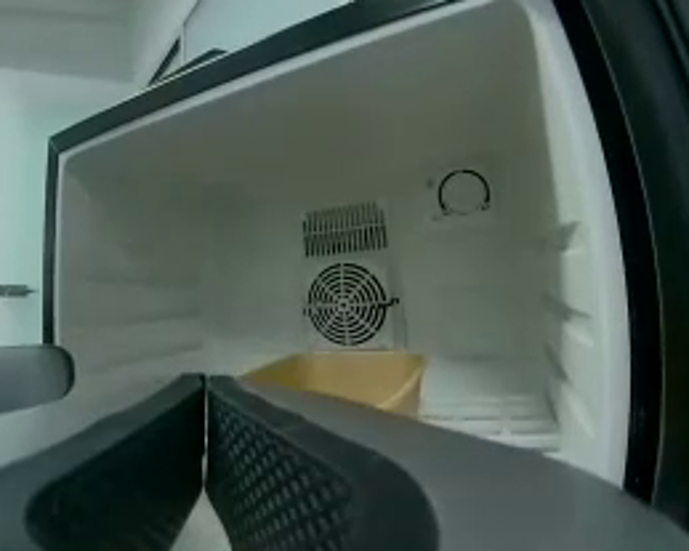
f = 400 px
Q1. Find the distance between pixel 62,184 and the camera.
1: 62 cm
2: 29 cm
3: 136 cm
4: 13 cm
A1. 2: 29 cm

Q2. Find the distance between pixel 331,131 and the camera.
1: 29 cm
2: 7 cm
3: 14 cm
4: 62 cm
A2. 1: 29 cm

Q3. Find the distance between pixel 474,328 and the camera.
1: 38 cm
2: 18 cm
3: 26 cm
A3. 1: 38 cm

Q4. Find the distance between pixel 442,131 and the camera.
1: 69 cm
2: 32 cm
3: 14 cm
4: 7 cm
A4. 2: 32 cm

